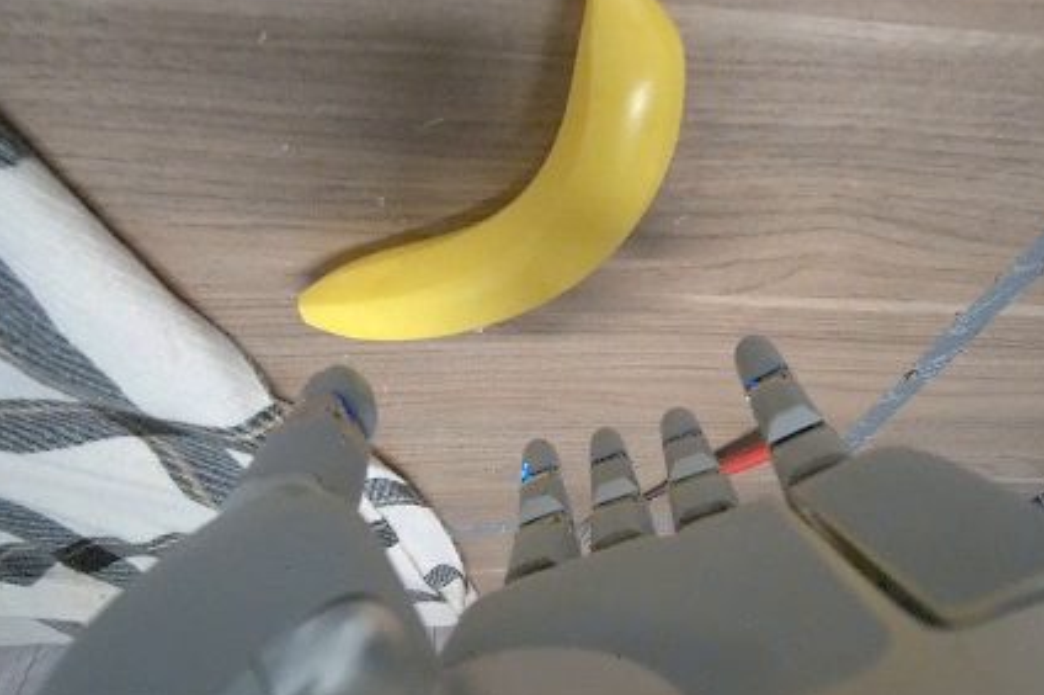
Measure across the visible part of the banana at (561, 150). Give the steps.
True size ≈ 13.4 cm
Endpoints: (402, 338), (672, 21)
Size in pixels = √((672 − 402)² + (338 − 21)²) = 416 px
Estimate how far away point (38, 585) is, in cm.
43.4
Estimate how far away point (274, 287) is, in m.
0.228
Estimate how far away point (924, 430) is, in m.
0.363
